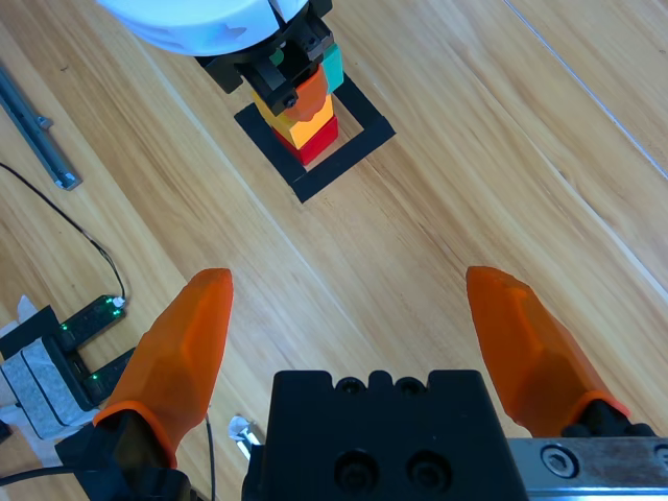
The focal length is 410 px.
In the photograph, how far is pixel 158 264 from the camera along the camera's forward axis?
35.2 cm

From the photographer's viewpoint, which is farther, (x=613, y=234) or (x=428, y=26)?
(x=428, y=26)

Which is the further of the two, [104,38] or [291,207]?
[104,38]

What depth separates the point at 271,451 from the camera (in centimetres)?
6.8

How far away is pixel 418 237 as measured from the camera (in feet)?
1.135

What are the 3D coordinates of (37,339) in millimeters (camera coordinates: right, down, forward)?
(-243, 66, 331)

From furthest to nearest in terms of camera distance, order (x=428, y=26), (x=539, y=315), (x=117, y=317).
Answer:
(x=428, y=26) > (x=117, y=317) > (x=539, y=315)

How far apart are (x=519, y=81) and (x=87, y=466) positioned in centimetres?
40.0

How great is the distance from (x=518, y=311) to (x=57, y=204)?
393 mm

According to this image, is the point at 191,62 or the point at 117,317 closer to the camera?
the point at 117,317

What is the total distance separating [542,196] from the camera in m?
0.345

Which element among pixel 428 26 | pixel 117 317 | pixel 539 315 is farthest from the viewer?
pixel 428 26

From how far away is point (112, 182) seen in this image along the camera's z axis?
36.2 cm

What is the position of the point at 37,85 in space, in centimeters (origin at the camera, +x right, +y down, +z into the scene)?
(-27.4, -16.1, 37.4)

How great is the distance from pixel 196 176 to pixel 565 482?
349 millimetres

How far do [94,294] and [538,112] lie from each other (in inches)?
16.39

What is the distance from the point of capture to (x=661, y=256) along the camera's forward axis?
336 millimetres

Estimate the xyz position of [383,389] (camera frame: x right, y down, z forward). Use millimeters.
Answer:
(10, 25, 79)

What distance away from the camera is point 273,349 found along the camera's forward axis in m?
0.341

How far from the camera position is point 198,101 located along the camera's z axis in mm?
366

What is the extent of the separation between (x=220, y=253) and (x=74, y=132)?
17.8cm

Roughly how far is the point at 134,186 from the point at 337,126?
7.36 inches

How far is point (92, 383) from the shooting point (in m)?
0.331
